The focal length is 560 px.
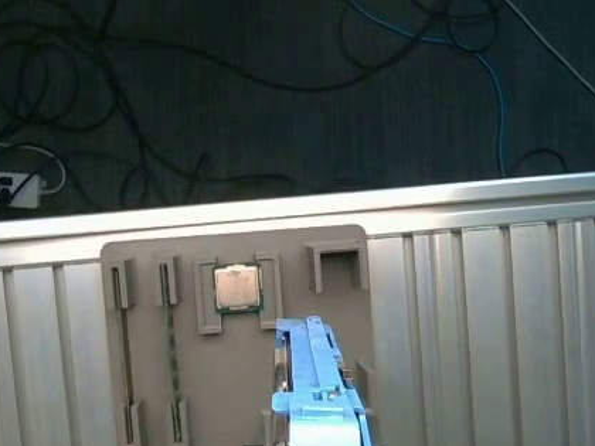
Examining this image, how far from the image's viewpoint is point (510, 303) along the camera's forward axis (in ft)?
1.510

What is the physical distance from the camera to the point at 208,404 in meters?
0.430

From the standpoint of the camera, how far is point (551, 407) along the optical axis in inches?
18.13

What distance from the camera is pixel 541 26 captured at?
135.2cm

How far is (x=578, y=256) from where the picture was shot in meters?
0.465

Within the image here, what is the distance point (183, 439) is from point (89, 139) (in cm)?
98.0

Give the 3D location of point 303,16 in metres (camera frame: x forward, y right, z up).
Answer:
(1.300, 0.013, 0.468)

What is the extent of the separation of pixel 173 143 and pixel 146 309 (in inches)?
35.04

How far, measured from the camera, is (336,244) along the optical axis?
1.361ft

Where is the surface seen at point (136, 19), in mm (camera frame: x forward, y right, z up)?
(1268, -362, 457)

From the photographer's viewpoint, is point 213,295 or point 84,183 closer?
point 213,295

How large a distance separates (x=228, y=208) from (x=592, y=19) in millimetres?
1271

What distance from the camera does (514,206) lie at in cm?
46.4

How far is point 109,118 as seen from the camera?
125.8 centimetres

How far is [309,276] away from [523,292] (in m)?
0.178

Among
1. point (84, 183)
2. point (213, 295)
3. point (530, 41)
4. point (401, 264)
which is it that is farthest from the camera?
point (530, 41)

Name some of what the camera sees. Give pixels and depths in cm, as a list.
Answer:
- disk [318,433]: 11.9 cm
- grey tray [146,375]: 42.6 cm

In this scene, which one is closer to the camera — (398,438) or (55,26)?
(398,438)
